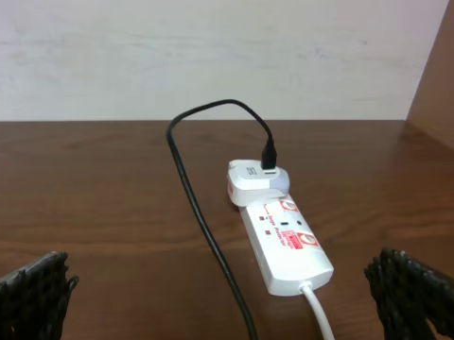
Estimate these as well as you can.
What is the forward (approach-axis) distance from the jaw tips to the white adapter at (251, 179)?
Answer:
0.235 metres
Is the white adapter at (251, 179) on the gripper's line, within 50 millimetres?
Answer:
no
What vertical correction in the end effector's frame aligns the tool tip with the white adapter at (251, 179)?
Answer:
0.083 metres down
